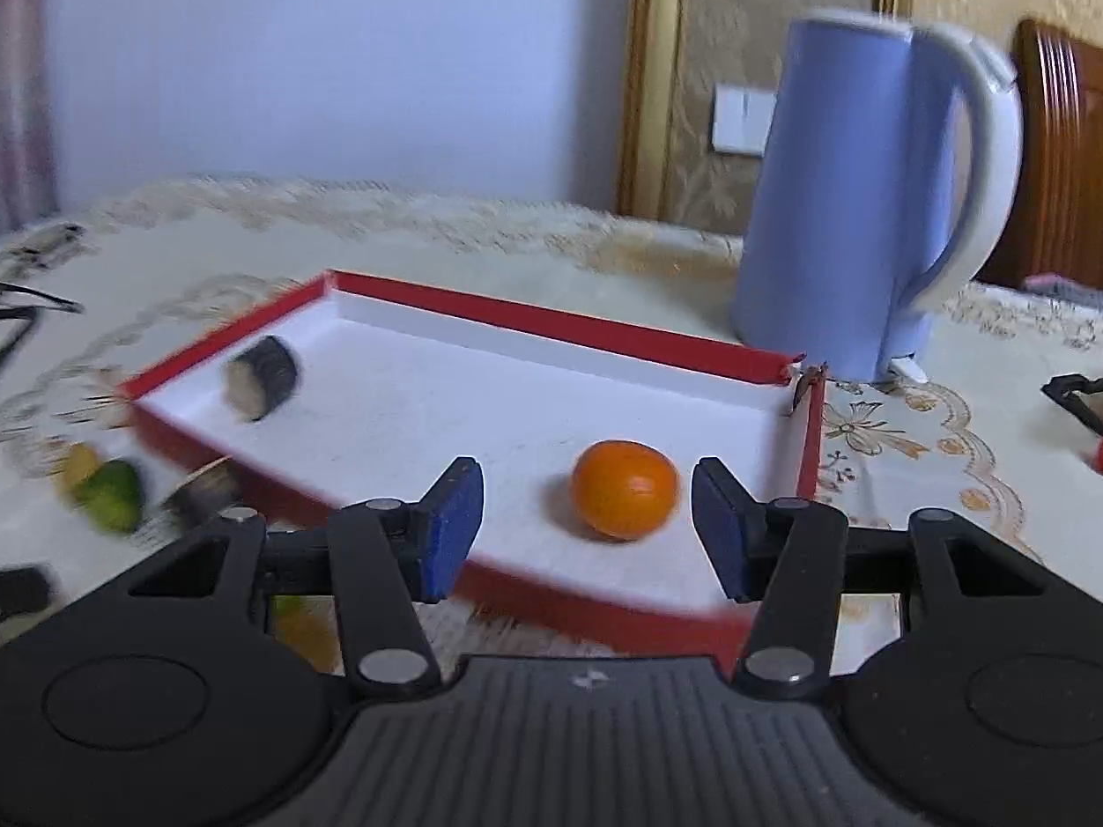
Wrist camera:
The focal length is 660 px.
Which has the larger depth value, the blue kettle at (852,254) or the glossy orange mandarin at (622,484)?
The blue kettle.

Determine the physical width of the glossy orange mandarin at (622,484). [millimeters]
43 millimeters.

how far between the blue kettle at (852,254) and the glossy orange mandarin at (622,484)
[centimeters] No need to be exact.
22 centimeters.

